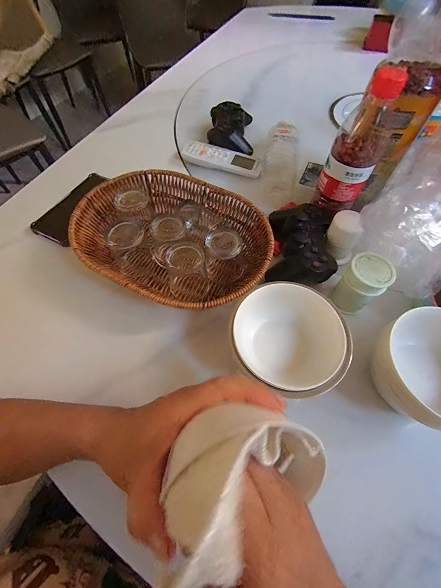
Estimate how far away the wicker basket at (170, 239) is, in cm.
36.9
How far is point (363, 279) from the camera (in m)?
0.307
